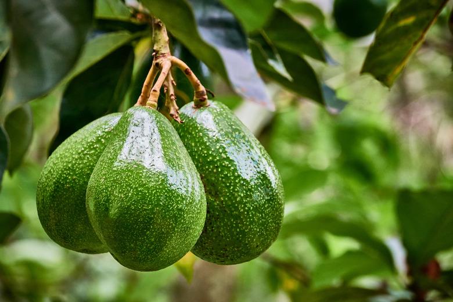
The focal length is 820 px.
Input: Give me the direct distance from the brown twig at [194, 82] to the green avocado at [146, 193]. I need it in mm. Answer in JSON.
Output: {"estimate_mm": 110}
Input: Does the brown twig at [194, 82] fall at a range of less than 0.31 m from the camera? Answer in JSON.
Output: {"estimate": false}
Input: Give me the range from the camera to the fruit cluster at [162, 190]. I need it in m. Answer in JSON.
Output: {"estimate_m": 0.545}
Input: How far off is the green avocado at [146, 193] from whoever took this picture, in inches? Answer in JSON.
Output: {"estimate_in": 21.3}
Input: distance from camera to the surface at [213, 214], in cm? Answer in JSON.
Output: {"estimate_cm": 58.7}
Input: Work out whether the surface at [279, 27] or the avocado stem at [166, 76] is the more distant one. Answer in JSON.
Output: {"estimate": "surface at [279, 27]"}
